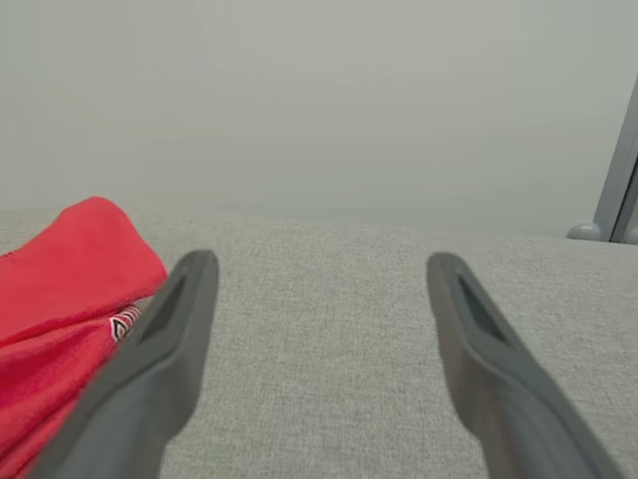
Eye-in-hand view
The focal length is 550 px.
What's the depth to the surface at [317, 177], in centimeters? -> 71.3
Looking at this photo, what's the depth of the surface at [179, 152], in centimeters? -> 72.3
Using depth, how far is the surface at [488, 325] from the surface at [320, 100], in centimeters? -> 60.5
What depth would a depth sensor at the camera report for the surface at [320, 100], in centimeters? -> 66.1
